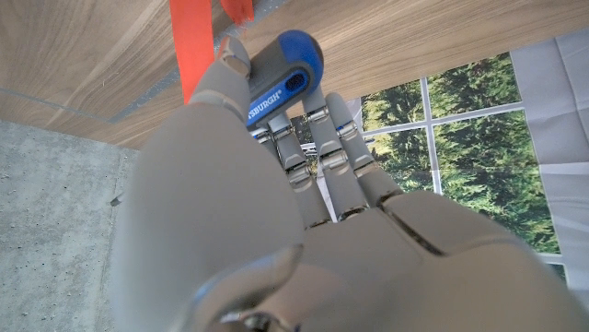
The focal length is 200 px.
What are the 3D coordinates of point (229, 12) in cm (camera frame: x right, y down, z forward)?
(-7.5, -18.2, 25.6)

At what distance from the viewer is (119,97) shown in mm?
444

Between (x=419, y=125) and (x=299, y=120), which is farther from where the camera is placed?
(x=299, y=120)

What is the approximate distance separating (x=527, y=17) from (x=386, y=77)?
0.17 meters

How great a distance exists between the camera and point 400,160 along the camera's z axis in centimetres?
37.8

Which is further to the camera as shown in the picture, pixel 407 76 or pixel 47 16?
pixel 407 76

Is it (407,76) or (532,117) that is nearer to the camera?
(532,117)

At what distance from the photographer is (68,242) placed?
62.2 cm

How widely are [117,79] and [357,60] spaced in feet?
1.44

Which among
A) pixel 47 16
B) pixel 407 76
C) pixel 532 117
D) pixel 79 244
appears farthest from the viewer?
pixel 79 244

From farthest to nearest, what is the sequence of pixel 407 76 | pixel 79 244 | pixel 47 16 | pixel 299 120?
pixel 79 244
pixel 299 120
pixel 407 76
pixel 47 16

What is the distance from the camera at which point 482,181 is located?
0.31m

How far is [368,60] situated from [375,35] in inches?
1.92

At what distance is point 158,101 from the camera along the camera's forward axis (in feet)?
1.52

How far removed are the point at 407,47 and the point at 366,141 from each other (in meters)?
0.16

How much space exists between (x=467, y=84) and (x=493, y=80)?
0.03 m

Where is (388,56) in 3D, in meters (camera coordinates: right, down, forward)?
(0.161, -0.171, 0.334)

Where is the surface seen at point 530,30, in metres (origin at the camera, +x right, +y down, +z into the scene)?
(0.338, -0.181, 0.288)

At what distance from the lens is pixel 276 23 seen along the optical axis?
27.5 cm

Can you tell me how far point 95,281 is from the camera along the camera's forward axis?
2.170 feet

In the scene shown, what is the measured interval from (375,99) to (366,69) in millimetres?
82

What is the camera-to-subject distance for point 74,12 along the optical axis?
0.851ft

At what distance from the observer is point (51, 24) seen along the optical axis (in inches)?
10.81
